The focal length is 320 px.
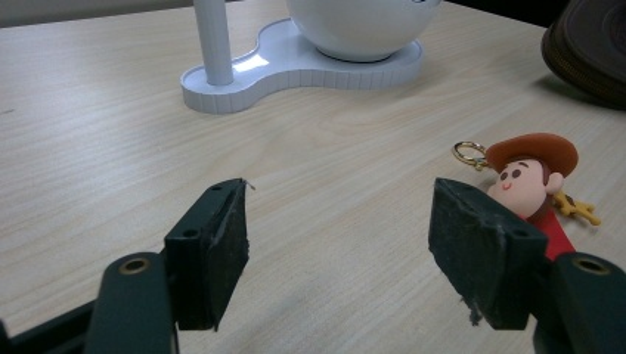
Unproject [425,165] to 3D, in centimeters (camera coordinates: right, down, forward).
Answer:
(7.1, -0.7, 20.2)

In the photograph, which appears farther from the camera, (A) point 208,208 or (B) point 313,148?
(B) point 313,148

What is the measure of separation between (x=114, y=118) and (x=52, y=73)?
0.339 feet

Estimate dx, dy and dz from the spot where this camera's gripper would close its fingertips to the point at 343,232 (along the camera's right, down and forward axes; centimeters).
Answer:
(0.5, 2.0, 4.5)

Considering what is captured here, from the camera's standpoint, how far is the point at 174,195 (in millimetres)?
170

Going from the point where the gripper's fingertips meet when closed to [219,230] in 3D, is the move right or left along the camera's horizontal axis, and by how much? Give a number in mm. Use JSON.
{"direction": "left", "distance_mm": 32}

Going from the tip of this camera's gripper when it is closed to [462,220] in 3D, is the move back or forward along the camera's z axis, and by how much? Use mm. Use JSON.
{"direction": "back", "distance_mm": 33}

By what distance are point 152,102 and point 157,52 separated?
104 mm

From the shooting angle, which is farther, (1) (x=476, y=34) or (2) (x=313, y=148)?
(1) (x=476, y=34)

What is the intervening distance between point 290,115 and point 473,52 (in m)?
0.260

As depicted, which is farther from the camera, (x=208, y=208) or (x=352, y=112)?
(x=352, y=112)

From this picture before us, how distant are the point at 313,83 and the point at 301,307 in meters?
0.195

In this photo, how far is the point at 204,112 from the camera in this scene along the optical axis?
0.763ft

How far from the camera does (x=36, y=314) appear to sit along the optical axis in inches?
4.71

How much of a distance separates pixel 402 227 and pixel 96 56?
31.2cm

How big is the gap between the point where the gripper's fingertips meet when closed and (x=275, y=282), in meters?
0.051

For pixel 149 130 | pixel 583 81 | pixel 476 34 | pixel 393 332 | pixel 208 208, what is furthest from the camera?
pixel 476 34

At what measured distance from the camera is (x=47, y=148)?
192mm

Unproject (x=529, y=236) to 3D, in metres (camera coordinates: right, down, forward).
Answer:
(0.044, 0.012, 0.065)

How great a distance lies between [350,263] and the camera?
146 mm

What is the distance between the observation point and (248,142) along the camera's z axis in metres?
0.209

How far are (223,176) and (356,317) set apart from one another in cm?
10.5

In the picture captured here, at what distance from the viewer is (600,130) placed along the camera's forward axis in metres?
0.249

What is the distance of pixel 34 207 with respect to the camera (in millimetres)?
158

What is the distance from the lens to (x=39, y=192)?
0.542 ft

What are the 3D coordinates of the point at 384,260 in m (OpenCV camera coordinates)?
(0.033, 0.038, 0.148)

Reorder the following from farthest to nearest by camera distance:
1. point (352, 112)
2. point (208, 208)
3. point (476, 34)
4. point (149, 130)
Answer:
1. point (476, 34)
2. point (352, 112)
3. point (149, 130)
4. point (208, 208)
